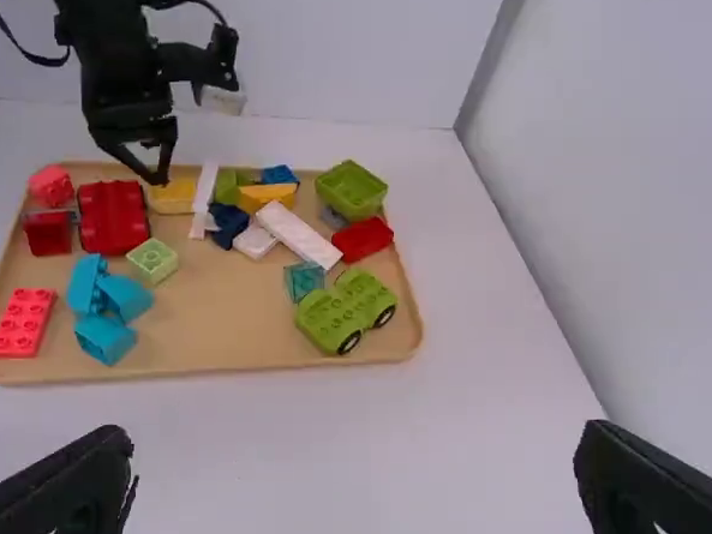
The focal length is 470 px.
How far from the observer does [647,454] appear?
7.4 centimetres

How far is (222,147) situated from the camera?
60.8 cm

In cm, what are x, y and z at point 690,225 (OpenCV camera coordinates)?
(28.7, -3.6, 40.2)

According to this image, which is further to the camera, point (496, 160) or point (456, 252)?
point (496, 160)

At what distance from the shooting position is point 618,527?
0.081 m

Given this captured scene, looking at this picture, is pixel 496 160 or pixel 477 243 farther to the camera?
pixel 496 160

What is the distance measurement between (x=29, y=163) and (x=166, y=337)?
0.287m

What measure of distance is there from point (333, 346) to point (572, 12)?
0.466m

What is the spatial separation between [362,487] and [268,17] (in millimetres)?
534

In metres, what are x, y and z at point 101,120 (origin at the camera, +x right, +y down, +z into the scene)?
(-0.200, -0.115, 0.369)

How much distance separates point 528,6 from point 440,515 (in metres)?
0.610

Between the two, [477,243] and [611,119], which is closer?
[611,119]

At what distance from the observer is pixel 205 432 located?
1.193 feet

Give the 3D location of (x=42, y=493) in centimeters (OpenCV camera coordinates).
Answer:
(-4.7, 3.4, 6.8)

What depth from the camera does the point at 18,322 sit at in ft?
1.243

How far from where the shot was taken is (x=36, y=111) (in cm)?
58.1

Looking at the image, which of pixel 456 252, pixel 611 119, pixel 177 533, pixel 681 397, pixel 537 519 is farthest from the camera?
pixel 456 252

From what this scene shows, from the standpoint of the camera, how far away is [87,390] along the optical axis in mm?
366

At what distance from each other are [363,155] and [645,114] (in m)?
0.340

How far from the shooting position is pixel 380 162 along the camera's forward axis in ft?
2.156

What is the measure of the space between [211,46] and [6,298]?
0.934 ft

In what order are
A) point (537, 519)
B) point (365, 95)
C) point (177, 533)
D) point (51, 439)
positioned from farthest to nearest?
point (365, 95) > point (537, 519) > point (51, 439) > point (177, 533)

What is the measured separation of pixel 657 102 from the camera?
435 mm
